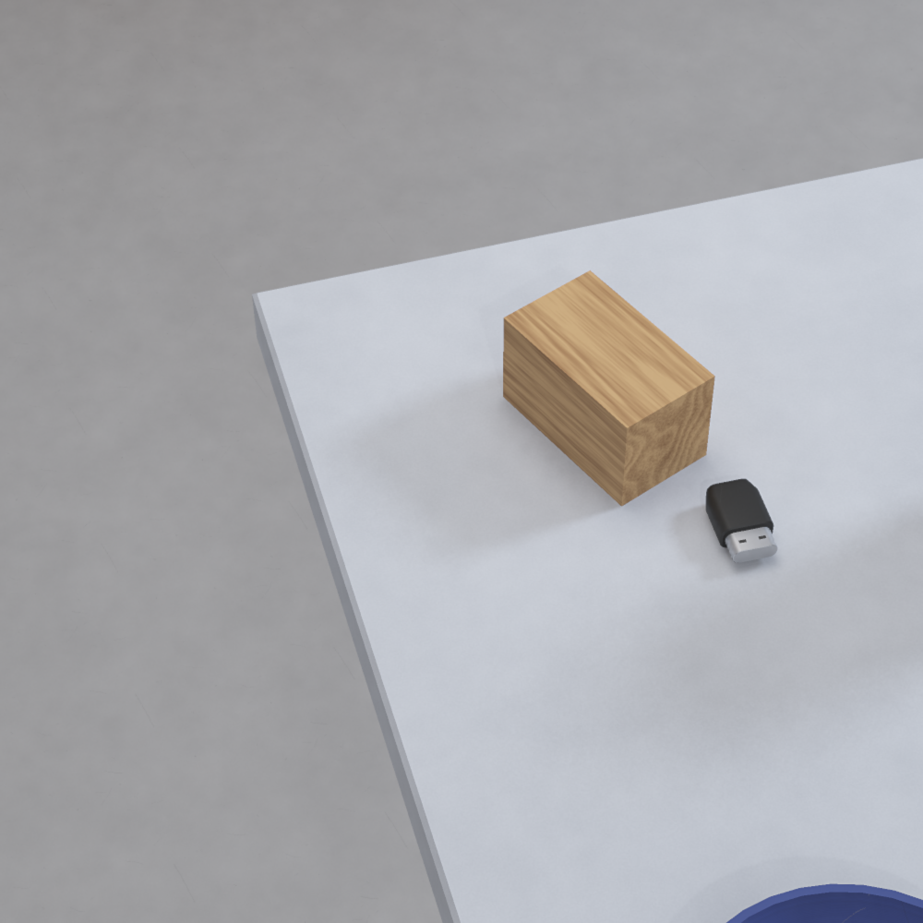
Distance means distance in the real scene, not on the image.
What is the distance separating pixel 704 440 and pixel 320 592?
1124 mm

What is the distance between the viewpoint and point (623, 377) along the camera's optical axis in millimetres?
837

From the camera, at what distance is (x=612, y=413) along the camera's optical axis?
82.4 cm

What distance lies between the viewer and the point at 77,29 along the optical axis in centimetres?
251.6

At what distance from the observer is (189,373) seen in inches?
84.36

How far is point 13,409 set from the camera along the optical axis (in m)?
2.11

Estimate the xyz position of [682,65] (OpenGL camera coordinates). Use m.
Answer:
(0.251, 0.451, -2.461)

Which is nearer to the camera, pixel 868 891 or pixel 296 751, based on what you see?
pixel 868 891

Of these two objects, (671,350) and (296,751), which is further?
(296,751)

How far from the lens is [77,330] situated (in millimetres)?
2184

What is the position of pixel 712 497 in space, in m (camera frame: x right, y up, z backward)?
(0.097, -0.014, -0.841)

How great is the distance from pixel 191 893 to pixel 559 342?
40.06 inches

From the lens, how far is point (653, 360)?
0.84 meters

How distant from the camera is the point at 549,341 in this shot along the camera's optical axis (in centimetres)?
85.0

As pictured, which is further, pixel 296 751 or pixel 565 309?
pixel 296 751

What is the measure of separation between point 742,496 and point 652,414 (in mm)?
50

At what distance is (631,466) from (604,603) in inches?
2.21
